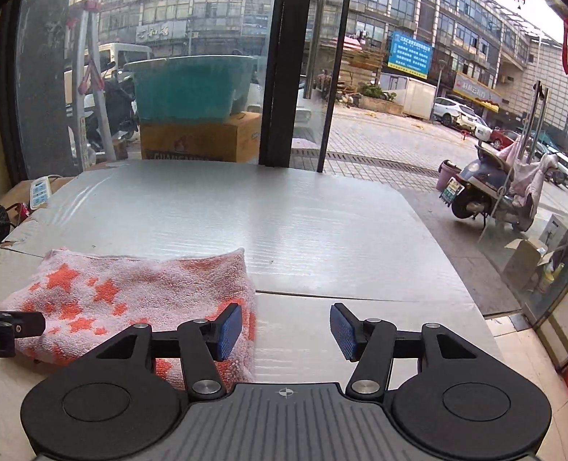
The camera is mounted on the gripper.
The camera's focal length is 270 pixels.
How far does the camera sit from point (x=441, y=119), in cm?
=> That's 493.0 cm.
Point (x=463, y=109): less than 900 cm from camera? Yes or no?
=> Yes.
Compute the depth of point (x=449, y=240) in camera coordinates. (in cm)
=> 186.0 cm, roughly.
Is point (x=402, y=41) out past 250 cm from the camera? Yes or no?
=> Yes.
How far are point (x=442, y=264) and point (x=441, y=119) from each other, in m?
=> 6.222 m
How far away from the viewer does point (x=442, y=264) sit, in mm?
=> Maybe 309 mm.
